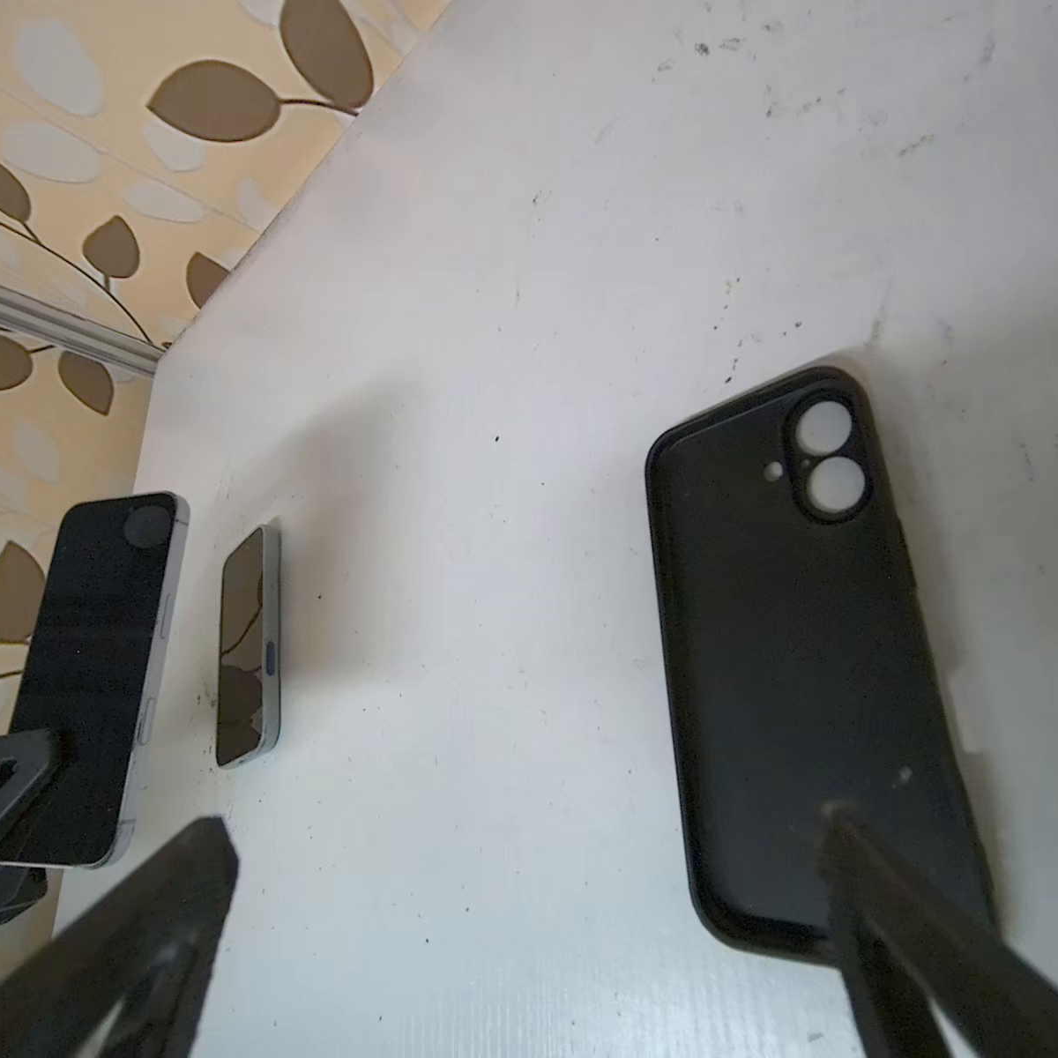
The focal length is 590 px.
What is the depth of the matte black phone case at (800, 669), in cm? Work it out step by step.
True span ≈ 7.4 cm
Edge pixels: (669, 701), (926, 639)
Span in the image = √((926 - 669)² + (701 - 639)²) = 264 px
Distance = focal length · true span / span in the image = 590 · 7.4 / 264 = 16.5 cm
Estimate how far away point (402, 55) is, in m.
0.499
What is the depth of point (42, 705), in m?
0.254
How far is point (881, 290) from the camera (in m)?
0.183
